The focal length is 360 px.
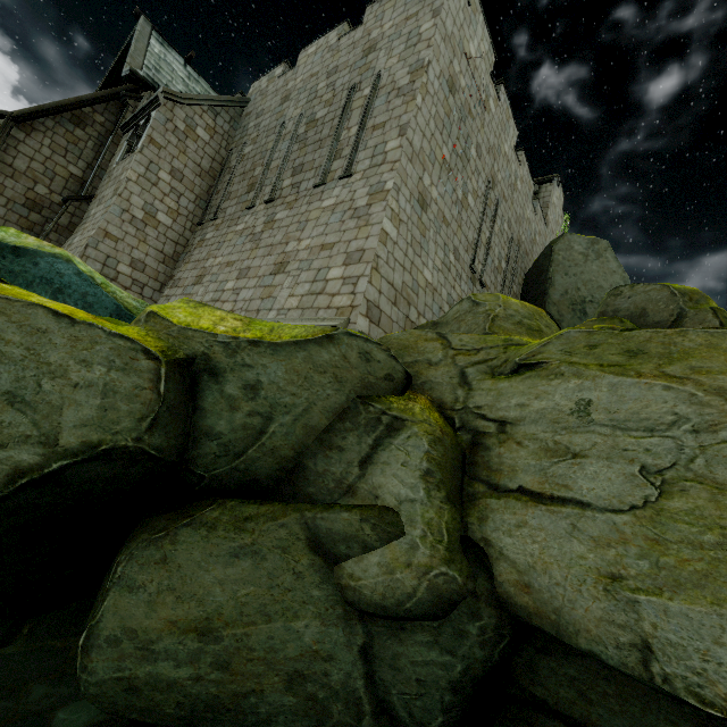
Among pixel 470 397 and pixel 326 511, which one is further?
pixel 470 397

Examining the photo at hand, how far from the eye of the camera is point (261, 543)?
3262mm

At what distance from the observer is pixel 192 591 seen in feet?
9.80

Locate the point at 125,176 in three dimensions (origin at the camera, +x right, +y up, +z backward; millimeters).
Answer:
(-8148, 6398, -12445)

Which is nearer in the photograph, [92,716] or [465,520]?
[465,520]

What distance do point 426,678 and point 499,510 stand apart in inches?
58.0

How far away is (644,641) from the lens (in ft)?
6.77

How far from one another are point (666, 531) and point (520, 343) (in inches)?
102

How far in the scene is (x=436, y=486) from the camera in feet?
11.1

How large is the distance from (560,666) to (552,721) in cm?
46

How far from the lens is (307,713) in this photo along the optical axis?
2938mm

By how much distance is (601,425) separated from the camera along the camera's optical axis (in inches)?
118

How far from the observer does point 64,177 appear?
14164 millimetres

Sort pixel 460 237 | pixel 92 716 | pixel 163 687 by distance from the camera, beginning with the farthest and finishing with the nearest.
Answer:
pixel 460 237 > pixel 92 716 > pixel 163 687

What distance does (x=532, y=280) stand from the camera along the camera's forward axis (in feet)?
53.0

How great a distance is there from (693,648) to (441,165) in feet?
35.3

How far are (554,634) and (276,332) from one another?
11.3 feet

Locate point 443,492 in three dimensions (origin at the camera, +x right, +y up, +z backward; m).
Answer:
(0.75, -1.20, -3.39)

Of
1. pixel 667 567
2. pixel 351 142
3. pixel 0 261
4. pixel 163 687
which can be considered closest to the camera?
pixel 667 567

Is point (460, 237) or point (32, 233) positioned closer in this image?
point (460, 237)

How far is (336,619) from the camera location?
3.12 meters

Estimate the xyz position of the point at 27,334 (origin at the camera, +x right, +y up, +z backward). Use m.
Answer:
(-2.54, 0.22, -2.76)

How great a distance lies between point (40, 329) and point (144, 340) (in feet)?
2.27
